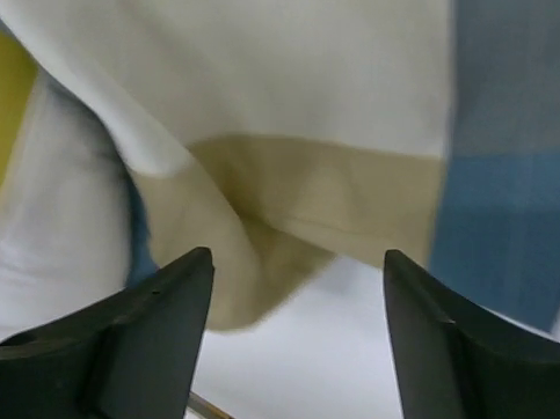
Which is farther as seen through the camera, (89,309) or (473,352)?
(89,309)

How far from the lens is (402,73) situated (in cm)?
20.0

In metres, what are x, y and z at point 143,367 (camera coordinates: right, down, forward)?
(-0.028, 0.032, 0.095)

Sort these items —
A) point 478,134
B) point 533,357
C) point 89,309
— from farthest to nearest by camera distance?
1. point 478,134
2. point 89,309
3. point 533,357

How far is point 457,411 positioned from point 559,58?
0.159 metres

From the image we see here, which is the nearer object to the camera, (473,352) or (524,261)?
(473,352)

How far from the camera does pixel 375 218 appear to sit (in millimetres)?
221

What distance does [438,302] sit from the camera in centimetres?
9.5

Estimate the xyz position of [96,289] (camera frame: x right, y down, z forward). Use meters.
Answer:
(-0.088, 0.039, 0.225)

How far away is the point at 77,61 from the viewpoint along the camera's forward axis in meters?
0.171

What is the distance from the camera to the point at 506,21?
0.572 ft

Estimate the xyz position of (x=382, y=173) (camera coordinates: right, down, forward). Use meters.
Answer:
(0.049, -0.018, 0.216)

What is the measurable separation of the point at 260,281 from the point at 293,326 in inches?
4.43

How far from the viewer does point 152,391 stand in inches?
3.95

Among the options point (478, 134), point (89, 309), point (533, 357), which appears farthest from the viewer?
point (478, 134)

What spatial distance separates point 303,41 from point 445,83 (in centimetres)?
7.0

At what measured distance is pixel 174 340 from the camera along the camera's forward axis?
115mm

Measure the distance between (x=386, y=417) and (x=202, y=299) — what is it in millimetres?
201

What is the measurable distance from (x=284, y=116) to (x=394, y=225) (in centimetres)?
7.8

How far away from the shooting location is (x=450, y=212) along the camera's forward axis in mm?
204

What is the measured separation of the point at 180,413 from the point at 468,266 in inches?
5.57

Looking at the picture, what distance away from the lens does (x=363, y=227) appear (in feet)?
0.734

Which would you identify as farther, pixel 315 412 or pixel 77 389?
pixel 315 412
